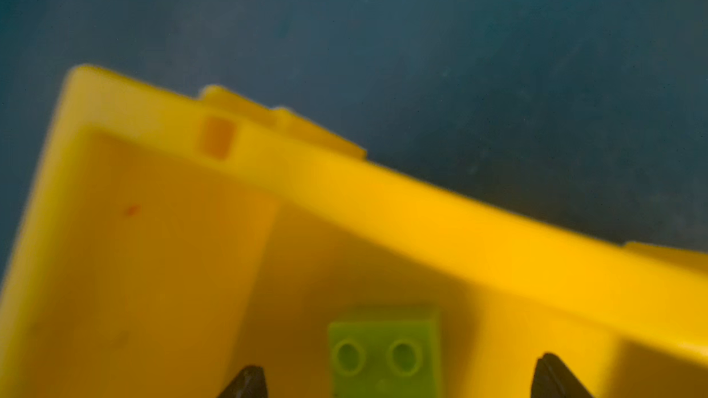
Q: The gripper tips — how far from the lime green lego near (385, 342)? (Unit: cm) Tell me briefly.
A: Something like 1.6 centimeters.
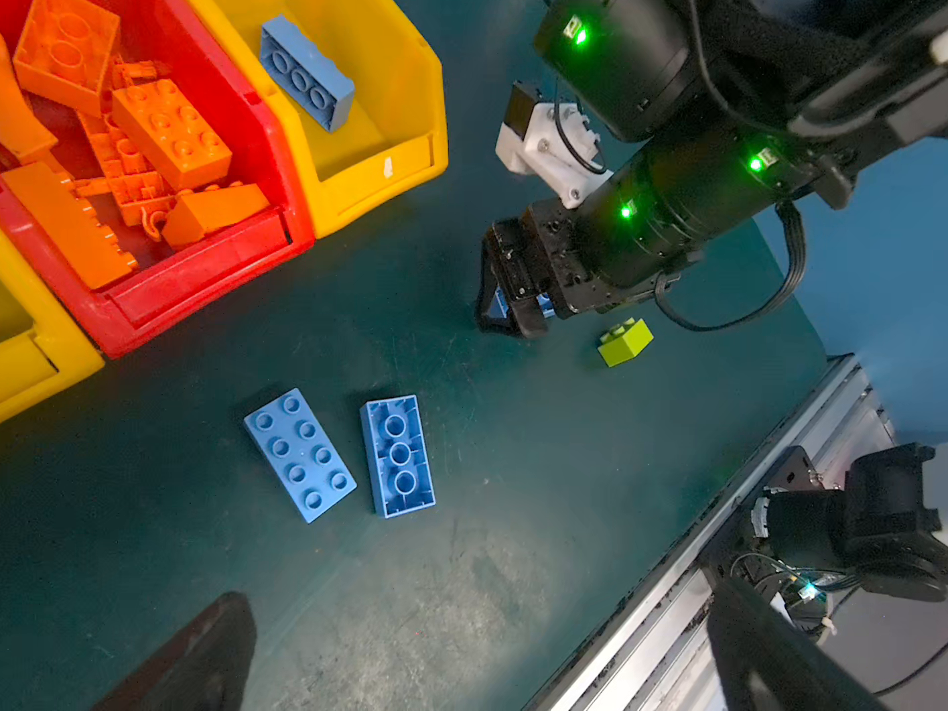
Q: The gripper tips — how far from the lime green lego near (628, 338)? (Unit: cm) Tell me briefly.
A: Something like 30.4 centimeters.
